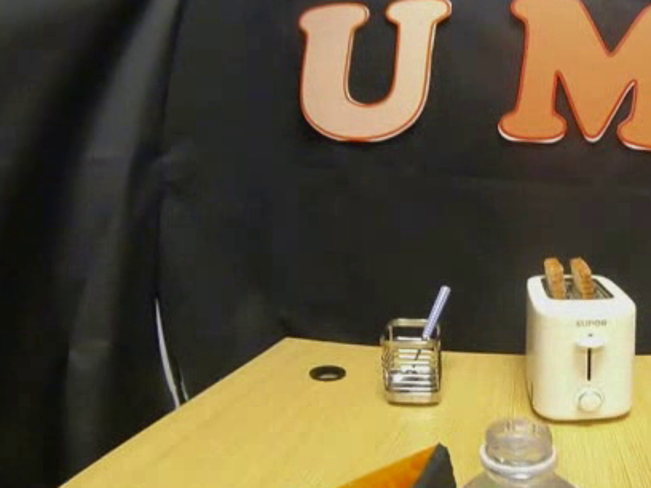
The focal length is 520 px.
I want to know how far the toaster seen at x=583, y=348 is from the camera. (in centimeters) Reply in plain English.
48.1 cm or so.
In three-dimensional space, how far apart are the point at x=576, y=289 and the toaster seen at x=583, y=348? (in centimeters) Reply in plain English.
The distance is about 13.1 cm.
In this photo, does the point at x=335, y=404 lie less than 100 cm from the point the shot was taken from?
Yes.
At what distance from the camera does the point at x=576, y=289 appear? (in centimeters) Reply in plain English.
It's about 58.7 cm away.
The point at x=541, y=452 is it farther from camera than the point at x=192, y=359?
No.
